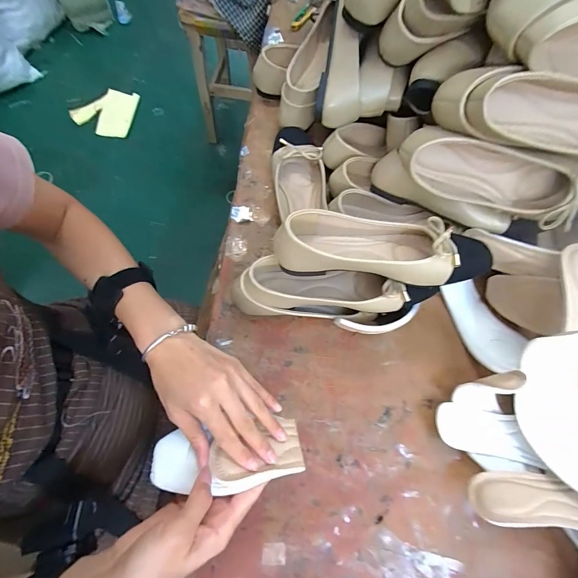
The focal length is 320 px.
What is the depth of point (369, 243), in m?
0.351
